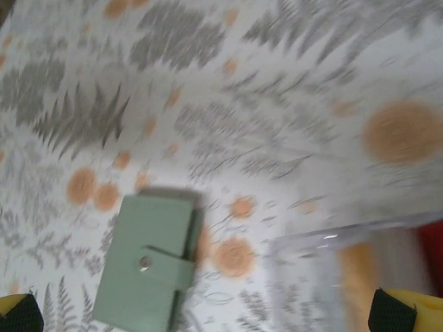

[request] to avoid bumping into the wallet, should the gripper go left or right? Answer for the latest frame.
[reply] right
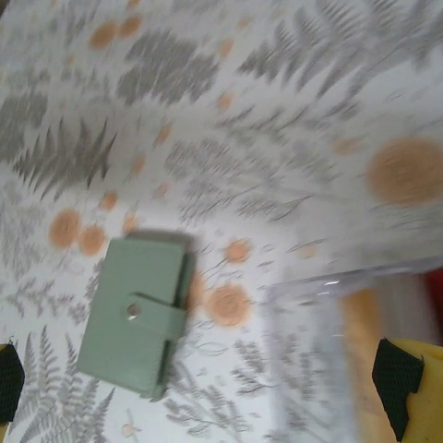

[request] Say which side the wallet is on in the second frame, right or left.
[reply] left
